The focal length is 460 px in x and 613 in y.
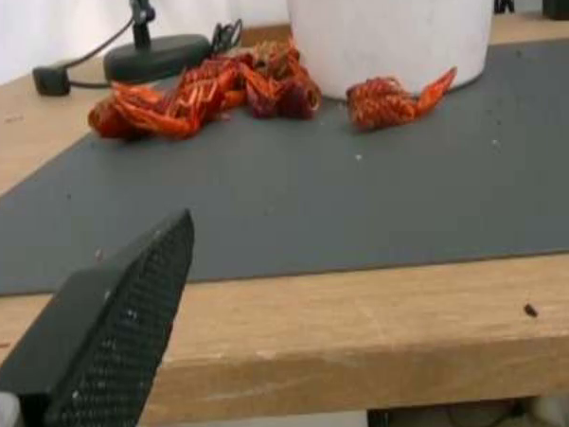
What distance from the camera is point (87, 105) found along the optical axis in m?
0.530

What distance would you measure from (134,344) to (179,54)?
56.1cm

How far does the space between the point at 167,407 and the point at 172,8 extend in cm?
69.8

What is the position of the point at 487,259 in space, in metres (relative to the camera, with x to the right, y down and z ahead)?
(0.088, 0.016, 0.195)

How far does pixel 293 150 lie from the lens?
12.98 inches

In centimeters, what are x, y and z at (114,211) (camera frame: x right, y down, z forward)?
(-10.1, -0.1, 28.9)

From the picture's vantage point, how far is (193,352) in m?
0.181

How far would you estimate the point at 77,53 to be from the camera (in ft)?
2.747

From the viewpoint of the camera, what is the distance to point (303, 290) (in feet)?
0.655

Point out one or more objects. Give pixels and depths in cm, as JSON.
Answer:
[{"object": "white bowl", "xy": [396, 20], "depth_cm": 35.4}, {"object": "crayfish", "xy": [203, 97], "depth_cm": 39.4}]

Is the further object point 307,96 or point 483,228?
point 307,96

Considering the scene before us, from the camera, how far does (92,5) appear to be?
2.648 feet

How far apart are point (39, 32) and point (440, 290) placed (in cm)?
85.4

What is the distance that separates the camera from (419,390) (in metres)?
0.168

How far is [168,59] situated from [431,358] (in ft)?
1.723

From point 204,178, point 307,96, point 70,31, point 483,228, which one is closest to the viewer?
point 483,228

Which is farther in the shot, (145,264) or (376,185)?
(376,185)

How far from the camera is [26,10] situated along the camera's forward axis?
826mm
